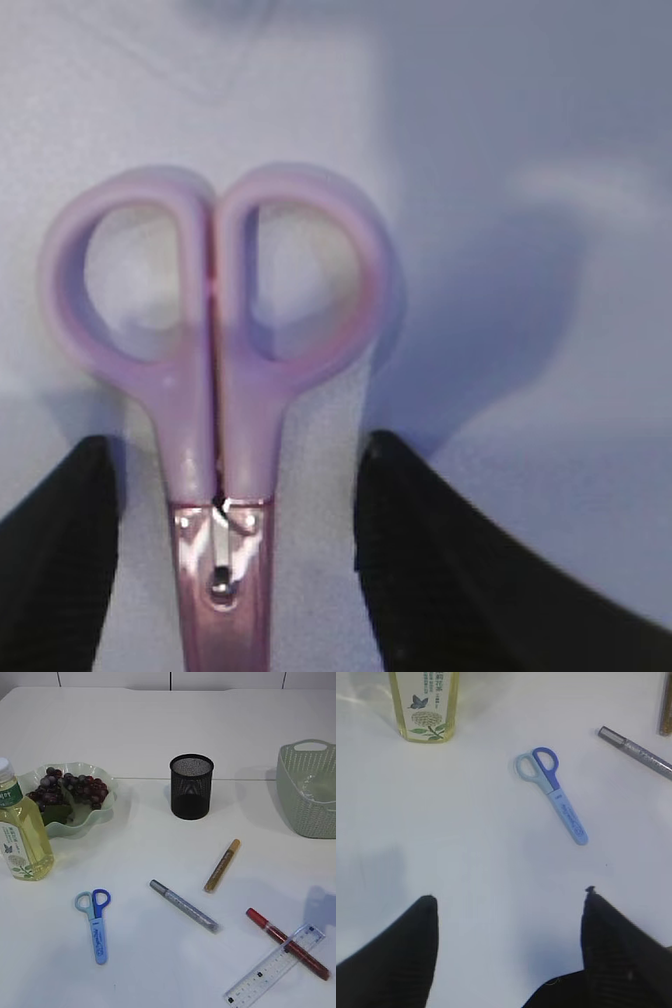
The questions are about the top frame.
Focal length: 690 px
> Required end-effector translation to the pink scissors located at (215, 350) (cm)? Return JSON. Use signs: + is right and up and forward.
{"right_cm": -0.3, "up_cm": 2.2, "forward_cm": -0.2}
